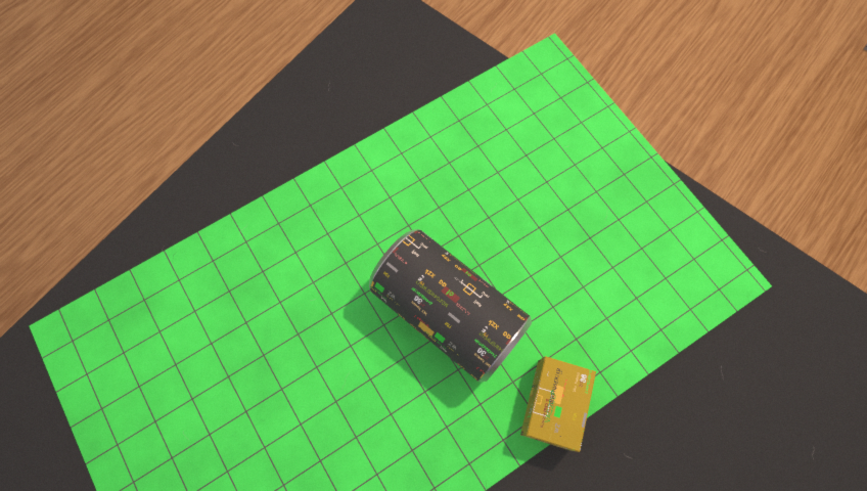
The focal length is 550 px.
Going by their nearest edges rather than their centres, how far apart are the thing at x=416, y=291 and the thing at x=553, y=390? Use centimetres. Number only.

2.4

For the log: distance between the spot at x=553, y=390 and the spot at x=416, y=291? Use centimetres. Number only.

13.1

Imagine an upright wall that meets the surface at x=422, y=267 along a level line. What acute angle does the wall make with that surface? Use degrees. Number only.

84

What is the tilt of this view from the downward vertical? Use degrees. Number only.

18

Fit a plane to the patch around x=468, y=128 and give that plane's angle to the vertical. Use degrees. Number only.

90

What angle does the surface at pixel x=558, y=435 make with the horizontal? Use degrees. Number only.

0

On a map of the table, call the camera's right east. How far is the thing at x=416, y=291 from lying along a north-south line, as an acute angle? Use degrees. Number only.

50

